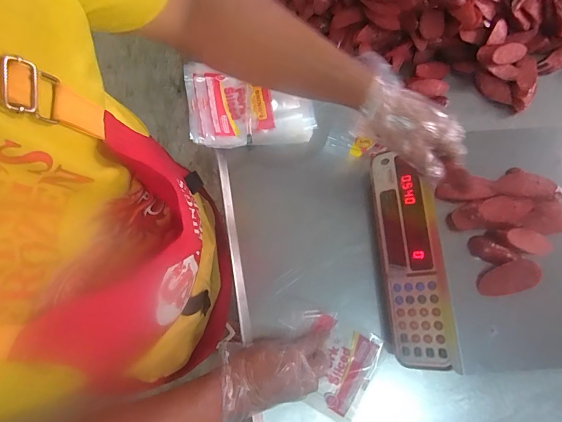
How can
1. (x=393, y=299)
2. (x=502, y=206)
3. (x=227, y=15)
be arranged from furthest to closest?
(x=393, y=299)
(x=502, y=206)
(x=227, y=15)

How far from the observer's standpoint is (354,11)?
0.664 m

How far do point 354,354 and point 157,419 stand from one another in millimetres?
312

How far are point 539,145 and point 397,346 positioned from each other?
15.31 inches

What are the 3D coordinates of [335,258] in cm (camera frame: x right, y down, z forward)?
(9.8, 8.6, 64.4)

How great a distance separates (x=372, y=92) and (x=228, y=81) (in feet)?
1.055

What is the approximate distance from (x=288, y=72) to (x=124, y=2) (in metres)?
0.199

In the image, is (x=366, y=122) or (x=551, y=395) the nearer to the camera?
(x=366, y=122)

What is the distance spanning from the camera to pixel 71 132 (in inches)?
9.91

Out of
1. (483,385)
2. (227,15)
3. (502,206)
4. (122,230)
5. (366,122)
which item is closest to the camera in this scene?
(122,230)

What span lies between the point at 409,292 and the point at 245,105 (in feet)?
1.410

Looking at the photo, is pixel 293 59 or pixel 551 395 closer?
pixel 293 59

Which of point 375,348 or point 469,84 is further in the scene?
point 469,84

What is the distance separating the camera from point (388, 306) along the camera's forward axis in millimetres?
574

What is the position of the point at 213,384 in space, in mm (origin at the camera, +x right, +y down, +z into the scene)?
(-94, 240, 492)

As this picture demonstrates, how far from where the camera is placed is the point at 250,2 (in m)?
0.419

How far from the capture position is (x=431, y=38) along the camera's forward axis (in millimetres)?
663

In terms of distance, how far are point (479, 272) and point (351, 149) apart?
29.1 cm

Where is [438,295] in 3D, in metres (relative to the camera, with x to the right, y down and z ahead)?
(0.234, 0.125, 0.526)

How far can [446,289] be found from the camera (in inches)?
20.61

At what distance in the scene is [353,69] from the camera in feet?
1.443

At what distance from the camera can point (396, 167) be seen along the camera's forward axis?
59.7 cm

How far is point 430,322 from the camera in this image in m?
0.528
